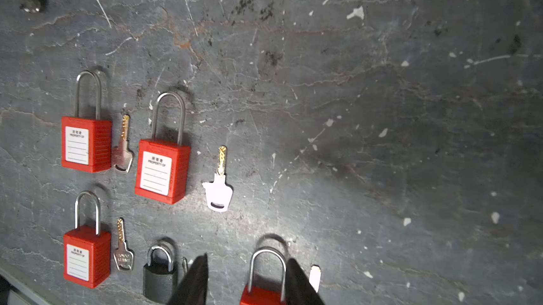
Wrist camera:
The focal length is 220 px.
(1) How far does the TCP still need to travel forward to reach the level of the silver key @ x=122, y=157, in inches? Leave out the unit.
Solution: 4.7
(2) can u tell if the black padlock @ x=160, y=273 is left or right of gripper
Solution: left
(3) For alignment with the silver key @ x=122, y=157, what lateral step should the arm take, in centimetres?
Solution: left: 11.6
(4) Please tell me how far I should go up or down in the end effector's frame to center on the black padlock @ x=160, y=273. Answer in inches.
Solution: down: 3.9
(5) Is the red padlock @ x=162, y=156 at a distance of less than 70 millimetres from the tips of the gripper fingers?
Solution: No
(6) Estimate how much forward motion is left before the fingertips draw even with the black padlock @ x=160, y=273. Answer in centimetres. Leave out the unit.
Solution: 6.6
